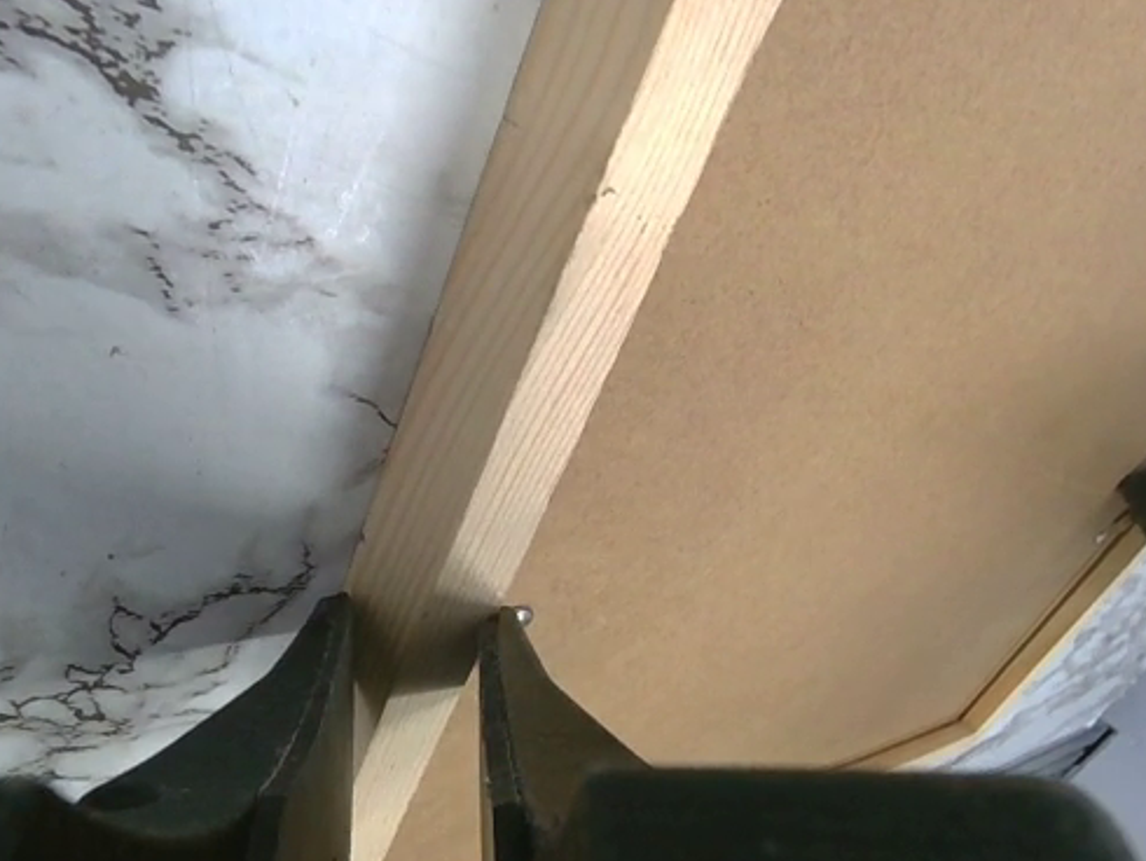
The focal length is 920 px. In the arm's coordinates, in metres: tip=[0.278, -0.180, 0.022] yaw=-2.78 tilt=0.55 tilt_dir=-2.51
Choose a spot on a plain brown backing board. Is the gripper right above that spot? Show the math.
Plain brown backing board: pixel (915, 335)
Spot straight below the gripper: (422, 621)
Gap right in the image ≈ 0.116 m
Gap up in the image ≈ 0.016 m
Image right, in the arm's axes = (cos(yaw), sin(yaw)) = (cos(-2.78), sin(-2.78)) = (-0.935, -0.354)
Image up, in the arm's axes = (-sin(yaw), cos(yaw)) = (0.354, -0.935)
Move = gap right * image right + gap up * image up = 0.116 * (-0.935, -0.354) + 0.016 * (0.354, -0.935) = (-0.103, -0.056) m
Goal = tip + move = (0.278, -0.180) + (-0.103, -0.056) = (0.175, -0.236) m
Distance to move = sqrt((-0.103)^2 + (-0.056)^2) = 0.117 m
Lined up (within 0.02 m)? 0.117 >= 0.02, so no
